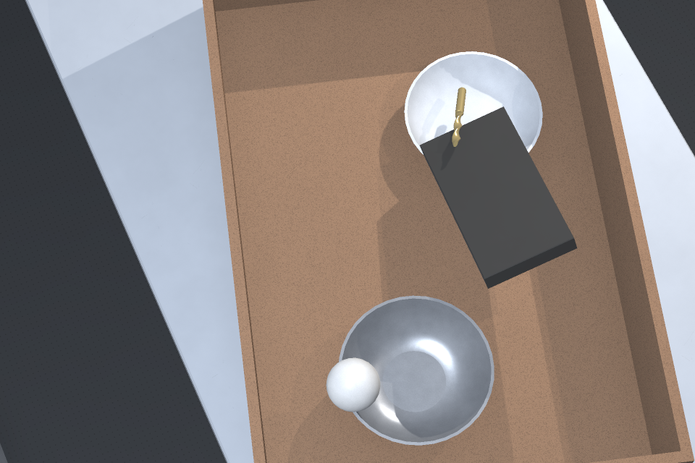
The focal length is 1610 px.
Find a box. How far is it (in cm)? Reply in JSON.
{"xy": [498, 198], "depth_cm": 160.7}
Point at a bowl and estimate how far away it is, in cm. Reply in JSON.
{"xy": [422, 369], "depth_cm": 162.5}
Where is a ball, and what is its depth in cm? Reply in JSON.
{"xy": [353, 385], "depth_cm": 152.4}
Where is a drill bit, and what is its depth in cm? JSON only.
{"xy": [458, 115], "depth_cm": 167.3}
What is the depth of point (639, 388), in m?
1.618
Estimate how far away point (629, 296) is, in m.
1.615
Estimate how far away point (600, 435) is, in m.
1.605
